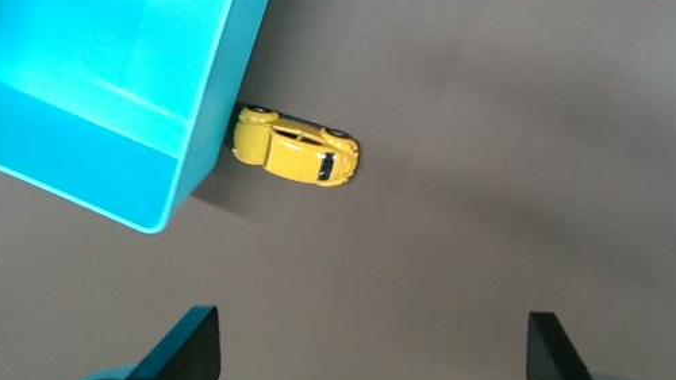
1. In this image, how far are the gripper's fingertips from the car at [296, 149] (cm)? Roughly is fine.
Approximately 27 centimetres.
